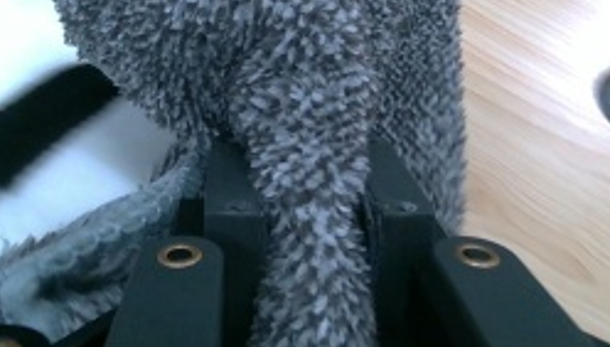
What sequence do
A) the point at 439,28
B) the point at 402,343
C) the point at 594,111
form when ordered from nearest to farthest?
1. the point at 402,343
2. the point at 439,28
3. the point at 594,111

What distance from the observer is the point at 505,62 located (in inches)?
11.63

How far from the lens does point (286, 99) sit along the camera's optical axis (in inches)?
3.43

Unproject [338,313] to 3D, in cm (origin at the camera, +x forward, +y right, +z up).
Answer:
(7.5, 0.4, -1.9)

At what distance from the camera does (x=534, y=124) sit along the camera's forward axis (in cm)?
27.9

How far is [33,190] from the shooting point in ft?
0.46

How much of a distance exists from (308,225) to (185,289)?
0.02m

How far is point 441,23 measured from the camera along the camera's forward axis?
13.1cm

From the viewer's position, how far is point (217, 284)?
0.214 feet

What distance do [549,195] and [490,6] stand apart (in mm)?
118

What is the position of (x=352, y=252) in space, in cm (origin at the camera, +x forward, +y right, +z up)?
(7.9, 0.7, -1.1)

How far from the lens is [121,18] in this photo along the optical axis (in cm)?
9.3

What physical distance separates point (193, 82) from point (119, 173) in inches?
1.95

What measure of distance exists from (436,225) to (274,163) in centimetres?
2.6

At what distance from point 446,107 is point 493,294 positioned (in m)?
0.07

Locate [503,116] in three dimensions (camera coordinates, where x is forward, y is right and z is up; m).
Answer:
(0.280, 0.099, 0.029)

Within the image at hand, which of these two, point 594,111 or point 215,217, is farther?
point 594,111

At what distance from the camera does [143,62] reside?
0.09m

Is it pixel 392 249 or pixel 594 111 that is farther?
pixel 594 111

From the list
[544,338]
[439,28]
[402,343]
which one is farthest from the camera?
[439,28]

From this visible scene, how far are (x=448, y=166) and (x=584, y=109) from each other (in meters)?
0.19

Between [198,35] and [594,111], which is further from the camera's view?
[594,111]

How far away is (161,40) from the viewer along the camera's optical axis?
9.2cm
